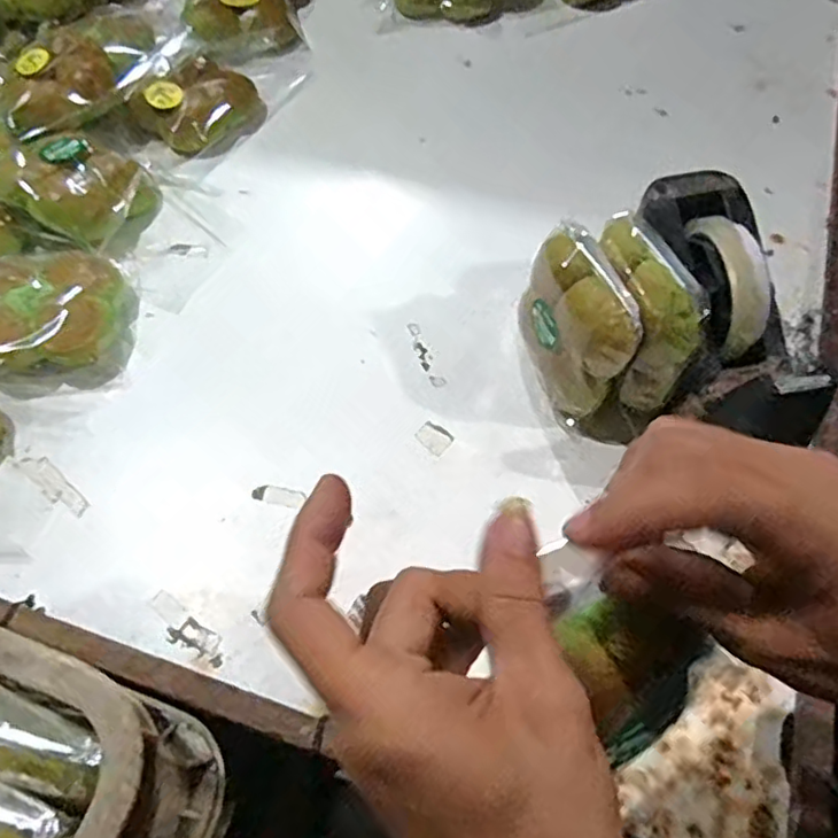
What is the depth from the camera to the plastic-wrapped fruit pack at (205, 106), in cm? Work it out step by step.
Opposite edges: (148, 134), (249, 78)
True span parallel to the image plane ~ 11.1 cm
Span in pixels = sqrt((249 - 148)**2 + (134 - 78)**2) = 115 px
Focal length ~ 700 px
Distance from the camera = focal length * true span / span in pixels = 700 * 11.1 / 115 = 67.6 cm
